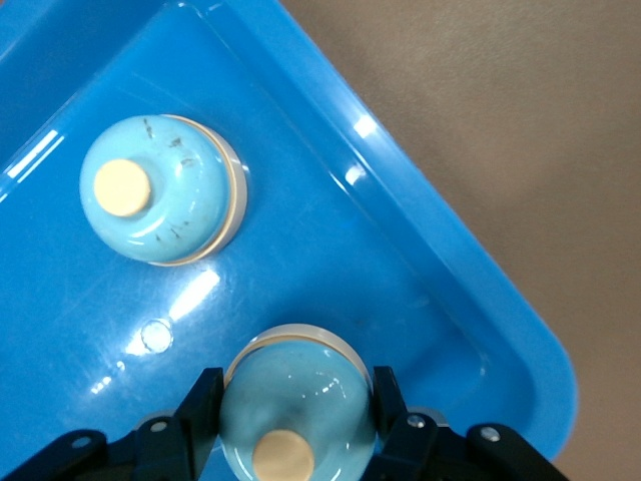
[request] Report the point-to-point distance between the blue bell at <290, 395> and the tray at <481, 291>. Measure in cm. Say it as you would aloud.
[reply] Eight centimetres.
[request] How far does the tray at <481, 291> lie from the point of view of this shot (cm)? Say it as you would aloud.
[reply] Fourteen centimetres.
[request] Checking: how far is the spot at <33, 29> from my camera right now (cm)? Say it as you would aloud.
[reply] Fifteen centimetres.
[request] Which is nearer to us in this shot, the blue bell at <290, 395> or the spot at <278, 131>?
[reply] The blue bell at <290, 395>.
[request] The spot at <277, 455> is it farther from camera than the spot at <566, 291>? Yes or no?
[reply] No.
